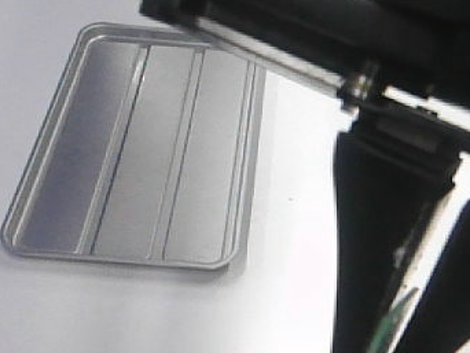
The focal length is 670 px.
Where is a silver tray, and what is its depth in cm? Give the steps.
Location: (138, 177)
Endpoints: (39, 136), (253, 161)
Size in pixels = √((253 - 39)² + (161 - 136)²) = 215 px
Actual size ≈ 14.9 cm
Distance = focal length × actual size / size in pixels = 670 × 14.9 / 215 = 46.4 cm
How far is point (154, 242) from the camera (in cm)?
42.7
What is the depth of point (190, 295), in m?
0.406
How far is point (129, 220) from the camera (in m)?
0.436
